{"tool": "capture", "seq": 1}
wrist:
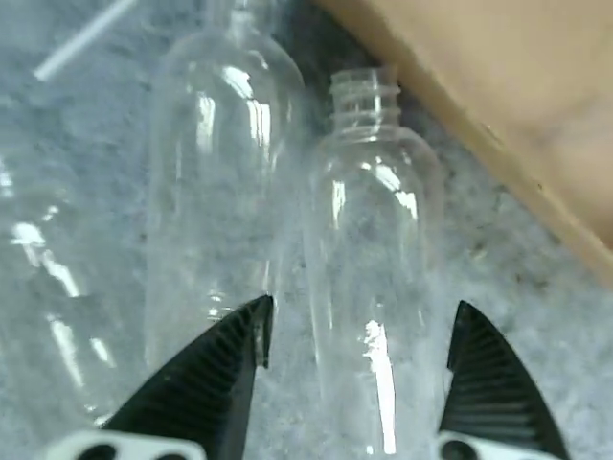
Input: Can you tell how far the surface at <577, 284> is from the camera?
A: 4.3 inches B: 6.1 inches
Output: B
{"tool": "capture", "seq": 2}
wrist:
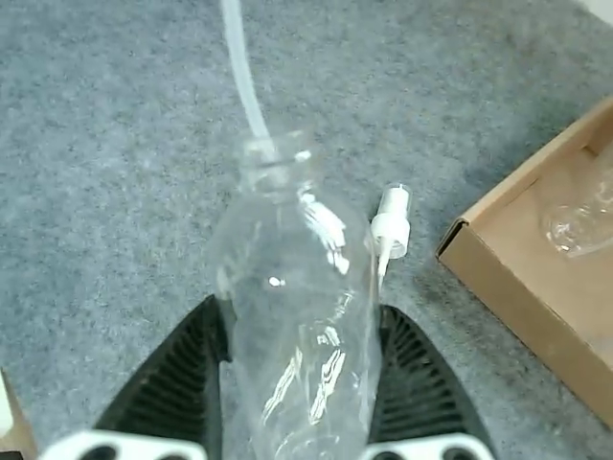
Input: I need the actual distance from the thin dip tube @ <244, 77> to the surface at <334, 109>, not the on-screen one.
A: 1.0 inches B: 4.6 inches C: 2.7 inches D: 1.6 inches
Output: C
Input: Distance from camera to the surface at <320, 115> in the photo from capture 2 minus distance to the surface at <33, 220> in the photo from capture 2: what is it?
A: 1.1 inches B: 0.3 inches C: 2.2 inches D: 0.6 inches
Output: C
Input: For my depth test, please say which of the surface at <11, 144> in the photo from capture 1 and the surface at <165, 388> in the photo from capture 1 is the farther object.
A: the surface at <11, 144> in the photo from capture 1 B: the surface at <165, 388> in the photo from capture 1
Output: A
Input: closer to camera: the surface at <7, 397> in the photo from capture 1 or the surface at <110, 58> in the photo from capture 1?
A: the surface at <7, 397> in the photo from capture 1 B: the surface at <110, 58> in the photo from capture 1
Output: B
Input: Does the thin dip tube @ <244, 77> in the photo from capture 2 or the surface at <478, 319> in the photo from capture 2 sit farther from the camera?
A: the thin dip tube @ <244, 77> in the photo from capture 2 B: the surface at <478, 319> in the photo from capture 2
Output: A
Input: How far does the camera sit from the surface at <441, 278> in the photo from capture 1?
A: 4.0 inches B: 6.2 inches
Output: B
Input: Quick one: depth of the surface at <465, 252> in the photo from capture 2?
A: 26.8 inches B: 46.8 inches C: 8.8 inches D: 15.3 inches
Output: C
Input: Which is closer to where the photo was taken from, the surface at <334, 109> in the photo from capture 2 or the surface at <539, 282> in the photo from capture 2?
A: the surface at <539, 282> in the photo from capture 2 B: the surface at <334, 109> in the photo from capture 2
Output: A
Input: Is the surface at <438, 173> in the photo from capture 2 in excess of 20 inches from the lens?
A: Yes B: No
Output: B
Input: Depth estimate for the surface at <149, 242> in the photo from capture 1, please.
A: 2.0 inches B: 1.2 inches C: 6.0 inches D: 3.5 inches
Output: C
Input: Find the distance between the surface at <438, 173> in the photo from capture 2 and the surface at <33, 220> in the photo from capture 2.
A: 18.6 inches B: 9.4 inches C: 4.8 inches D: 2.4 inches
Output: B
